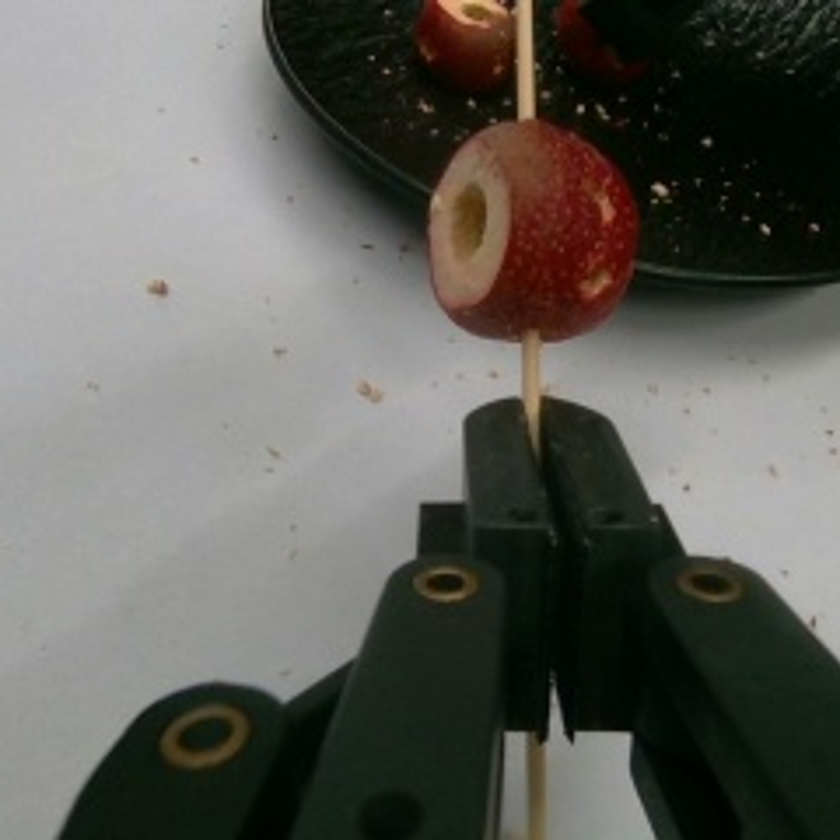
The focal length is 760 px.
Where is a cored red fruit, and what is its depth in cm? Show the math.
Location: (530, 201)
Edges: (533, 120), (533, 327)
Size in the image = 327 - 120 = 207 px
Physical size ≈ 2.3 cm
Distance from the camera = focal length * physical size / size in the image = 760 * 2.3 / 207 = 8.4 cm
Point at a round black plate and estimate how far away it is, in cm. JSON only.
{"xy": [782, 138], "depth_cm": 22.8}
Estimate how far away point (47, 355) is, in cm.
15.6
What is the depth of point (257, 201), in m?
0.19
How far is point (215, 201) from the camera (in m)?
0.19
